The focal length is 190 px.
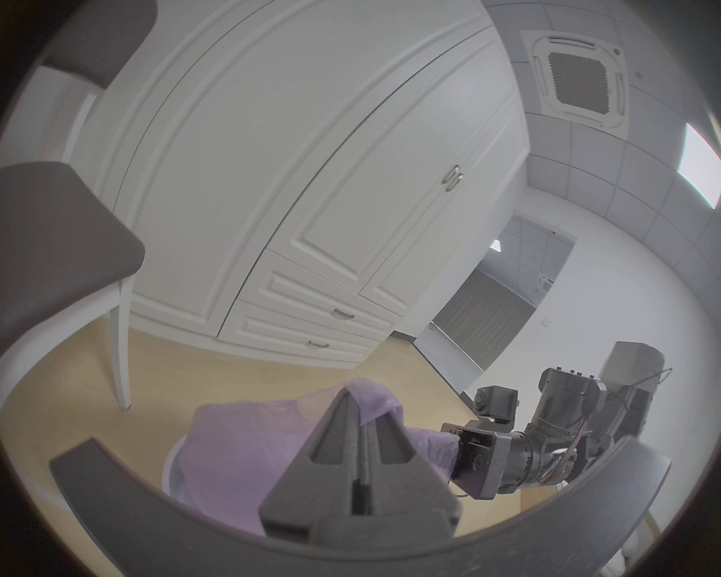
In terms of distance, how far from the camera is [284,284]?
1.912 ft

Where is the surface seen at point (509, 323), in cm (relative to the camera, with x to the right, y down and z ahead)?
(453.2, 102.7, 499.8)

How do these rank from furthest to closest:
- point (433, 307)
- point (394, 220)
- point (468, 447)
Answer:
1. point (433, 307)
2. point (394, 220)
3. point (468, 447)

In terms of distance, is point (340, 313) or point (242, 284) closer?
point (242, 284)

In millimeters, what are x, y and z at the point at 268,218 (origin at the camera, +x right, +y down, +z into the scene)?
(-234, -182, 452)

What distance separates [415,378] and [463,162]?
167.2 cm

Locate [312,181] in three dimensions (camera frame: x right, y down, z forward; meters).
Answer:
(-0.124, -0.278, 0.454)

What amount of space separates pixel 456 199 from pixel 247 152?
0.780 metres

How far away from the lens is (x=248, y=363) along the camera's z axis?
66.5 centimetres

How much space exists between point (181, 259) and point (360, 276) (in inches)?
22.40

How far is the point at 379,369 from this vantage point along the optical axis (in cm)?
138.4

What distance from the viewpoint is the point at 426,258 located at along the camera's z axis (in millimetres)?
865

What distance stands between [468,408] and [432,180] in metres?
2.345

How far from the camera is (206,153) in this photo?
0.964 ft

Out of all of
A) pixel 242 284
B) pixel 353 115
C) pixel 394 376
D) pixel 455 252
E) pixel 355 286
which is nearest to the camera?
pixel 353 115

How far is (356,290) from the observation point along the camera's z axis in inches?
29.73

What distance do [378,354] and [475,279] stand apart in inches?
230.10

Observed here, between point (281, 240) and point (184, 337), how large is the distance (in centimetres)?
46.5

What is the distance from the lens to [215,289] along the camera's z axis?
0.474m

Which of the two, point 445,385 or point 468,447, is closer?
point 468,447

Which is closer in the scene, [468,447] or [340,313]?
[468,447]

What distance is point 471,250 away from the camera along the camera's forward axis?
215.9cm

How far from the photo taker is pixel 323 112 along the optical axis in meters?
0.361
